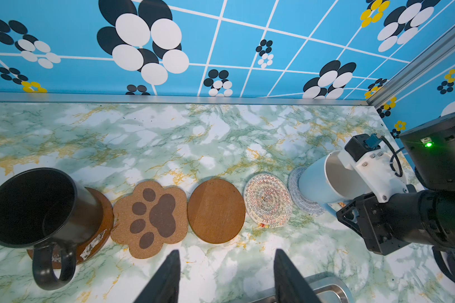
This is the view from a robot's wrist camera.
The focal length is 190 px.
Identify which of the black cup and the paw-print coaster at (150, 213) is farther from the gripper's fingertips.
The black cup
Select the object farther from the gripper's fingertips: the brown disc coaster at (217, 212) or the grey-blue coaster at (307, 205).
The grey-blue coaster
